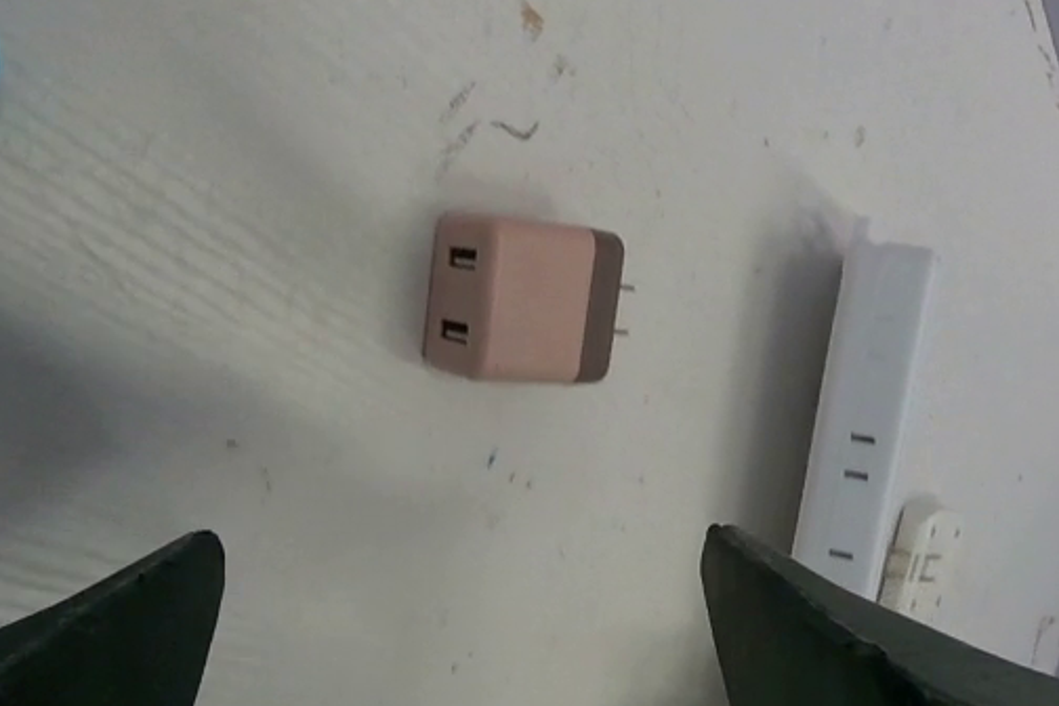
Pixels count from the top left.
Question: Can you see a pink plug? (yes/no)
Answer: yes

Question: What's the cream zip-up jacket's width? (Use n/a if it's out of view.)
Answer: n/a

